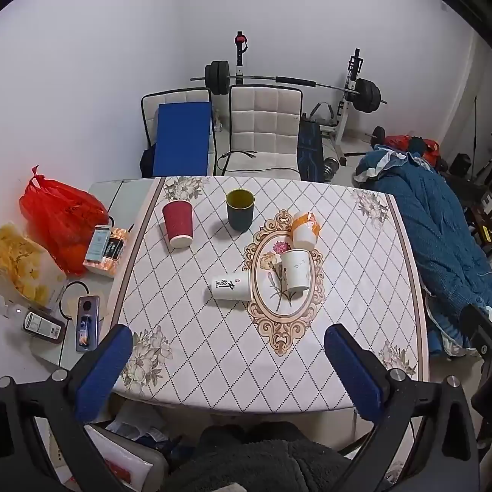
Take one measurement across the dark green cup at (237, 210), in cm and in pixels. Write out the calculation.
Actual span ≈ 6.5 cm
Edges: (227, 210), (253, 210)
Span in the image = 253 − 227 = 26 px
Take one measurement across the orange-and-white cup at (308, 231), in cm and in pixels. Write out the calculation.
Actual span ≈ 7.3 cm
Edges: (291, 228), (319, 233)
Span in the image = √((319 − 291)² + (233 − 228)²) = 28 px
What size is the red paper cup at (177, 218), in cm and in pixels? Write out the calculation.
Actual span ≈ 12.8 cm
Edges: (176, 200), (179, 247)
Span in the image = √((179 − 176)² + (247 − 200)²) = 47 px
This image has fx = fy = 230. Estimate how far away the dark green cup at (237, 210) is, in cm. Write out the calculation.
Distance = focal length × actual span / span in the image = 230 × 6.5 / 26 = 57.5 cm
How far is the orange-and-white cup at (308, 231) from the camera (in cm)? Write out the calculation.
Distance = focal length × actual span / span in the image = 230 × 7.3 / 28 = 60.0 cm
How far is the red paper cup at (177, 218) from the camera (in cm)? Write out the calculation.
Distance = focal length × actual span / span in the image = 230 × 12.8 / 47 = 62.6 cm
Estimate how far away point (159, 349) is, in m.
0.497
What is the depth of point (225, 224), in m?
0.659
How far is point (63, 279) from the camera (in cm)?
57.2
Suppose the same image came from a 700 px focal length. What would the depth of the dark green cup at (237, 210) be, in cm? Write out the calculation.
Distance = focal length × actual span / span in the image = 700 × 6.5 / 26 = 175.0 cm
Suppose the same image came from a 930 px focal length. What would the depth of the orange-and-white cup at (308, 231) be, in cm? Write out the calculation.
Distance = focal length × actual span / span in the image = 930 × 7.3 / 28 = 242.5 cm
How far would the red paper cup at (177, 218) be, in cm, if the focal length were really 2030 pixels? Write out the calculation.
Distance = focal length × actual span / span in the image = 2030 × 12.8 / 47 = 552.9 cm
